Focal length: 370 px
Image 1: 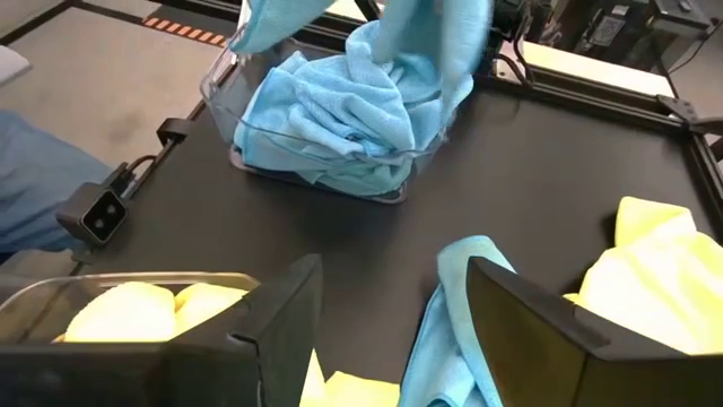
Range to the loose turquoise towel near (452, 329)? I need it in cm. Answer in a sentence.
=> The camera sees the loose turquoise towel near (452, 329) at a depth of 33.6 centimeters.
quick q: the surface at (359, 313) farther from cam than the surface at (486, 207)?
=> no
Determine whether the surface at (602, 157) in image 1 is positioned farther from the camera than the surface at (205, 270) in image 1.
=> yes
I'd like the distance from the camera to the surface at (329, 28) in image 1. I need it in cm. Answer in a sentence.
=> The surface at (329, 28) in image 1 appears at a camera distance of 62.8 centimeters.
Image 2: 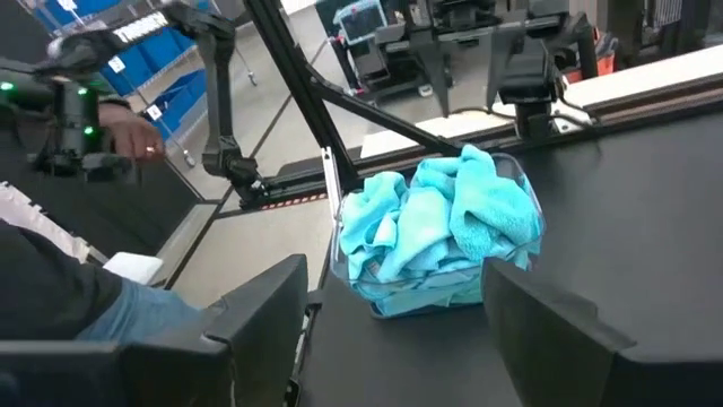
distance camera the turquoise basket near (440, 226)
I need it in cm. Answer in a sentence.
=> The range from the camera to the turquoise basket near (440, 226) is 40.0 centimeters.
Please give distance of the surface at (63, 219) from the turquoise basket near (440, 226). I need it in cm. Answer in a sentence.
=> distance from the surface at (63, 219) to the turquoise basket near (440, 226) is roughly 234.6 centimeters
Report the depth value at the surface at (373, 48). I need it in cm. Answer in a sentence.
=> In this image, the depth of the surface at (373, 48) is roughly 264.0 centimeters.
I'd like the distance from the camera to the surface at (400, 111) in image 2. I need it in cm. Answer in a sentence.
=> Measured from the camera, the surface at (400, 111) in image 2 is 265.6 centimeters away.
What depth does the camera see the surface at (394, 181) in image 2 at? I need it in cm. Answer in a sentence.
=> The camera is separated from the surface at (394, 181) in image 2 by 46.7 centimeters.
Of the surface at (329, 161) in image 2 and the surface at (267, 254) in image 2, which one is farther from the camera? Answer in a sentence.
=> Of the surface at (267, 254) in image 2 and the surface at (329, 161) in image 2, the one farther from the camera is the surface at (267, 254) in image 2.
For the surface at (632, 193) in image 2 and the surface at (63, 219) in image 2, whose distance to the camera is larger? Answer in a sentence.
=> From the camera's viewpoint, the farther of the surface at (632, 193) in image 2 and the surface at (63, 219) in image 2 is the surface at (63, 219) in image 2.
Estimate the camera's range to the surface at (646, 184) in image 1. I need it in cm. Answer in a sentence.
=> In camera coordinates, the surface at (646, 184) in image 1 has a depth of 53.5 centimeters.
